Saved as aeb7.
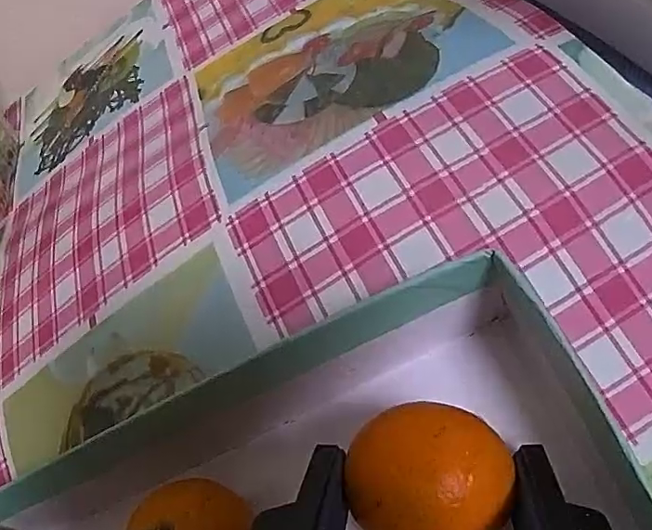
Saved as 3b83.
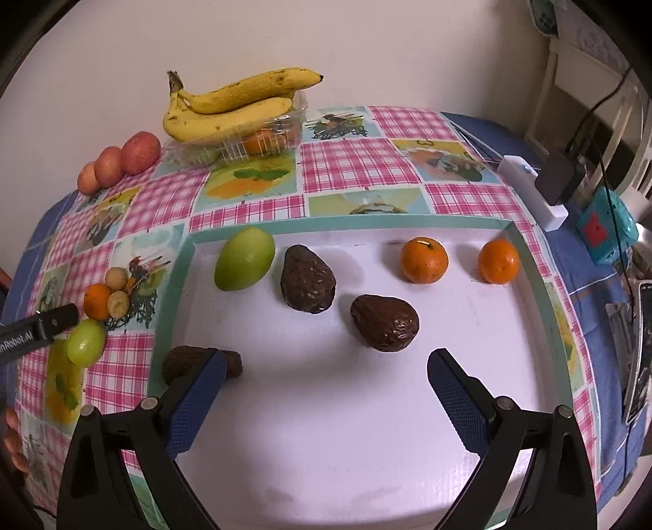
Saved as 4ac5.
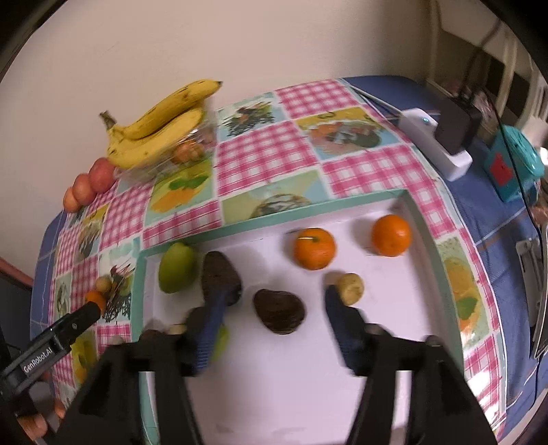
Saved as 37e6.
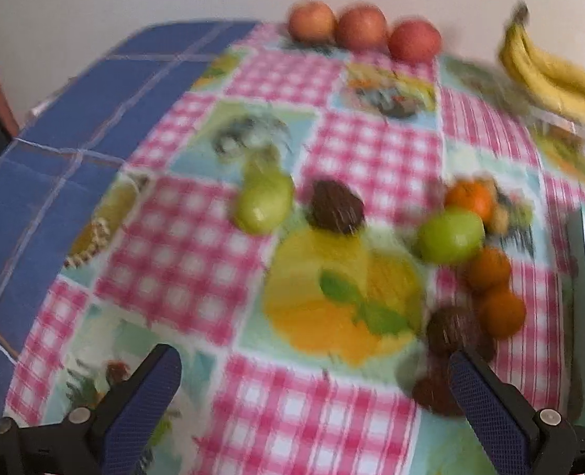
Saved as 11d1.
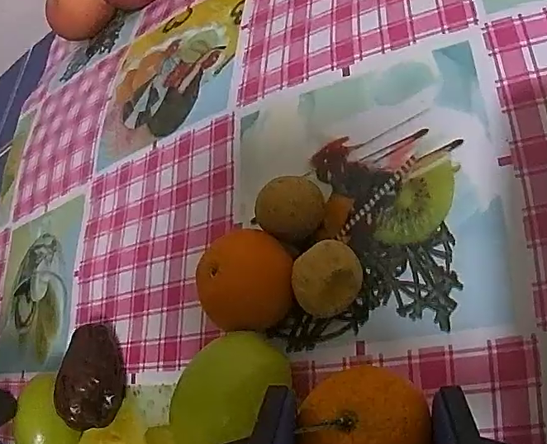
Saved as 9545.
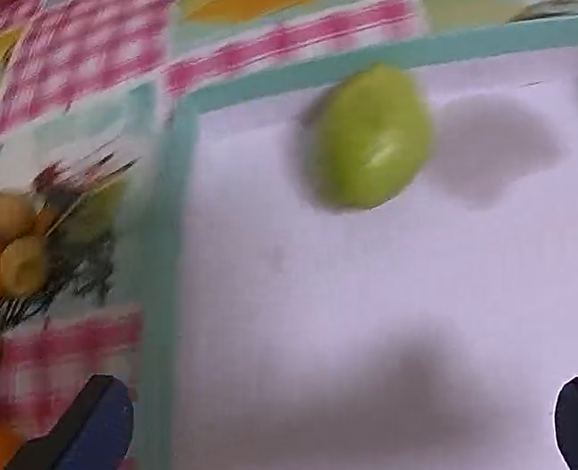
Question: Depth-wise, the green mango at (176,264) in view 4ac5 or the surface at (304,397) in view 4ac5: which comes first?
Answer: The surface at (304,397) in view 4ac5.

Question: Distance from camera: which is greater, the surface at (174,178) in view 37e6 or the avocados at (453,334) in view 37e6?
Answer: The surface at (174,178) in view 37e6.

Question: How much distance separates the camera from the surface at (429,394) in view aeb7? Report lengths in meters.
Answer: 0.139 meters.

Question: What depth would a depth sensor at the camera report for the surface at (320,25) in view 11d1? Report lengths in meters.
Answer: 0.238 meters.

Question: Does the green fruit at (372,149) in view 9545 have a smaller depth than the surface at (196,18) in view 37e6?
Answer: Yes.

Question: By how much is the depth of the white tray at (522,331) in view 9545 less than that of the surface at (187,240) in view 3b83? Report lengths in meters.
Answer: 0.024 meters.

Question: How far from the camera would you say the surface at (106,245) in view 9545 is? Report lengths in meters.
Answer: 0.232 meters.

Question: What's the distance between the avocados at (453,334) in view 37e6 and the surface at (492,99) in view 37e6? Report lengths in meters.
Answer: 0.358 meters.

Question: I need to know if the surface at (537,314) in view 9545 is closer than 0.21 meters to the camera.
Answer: Yes.

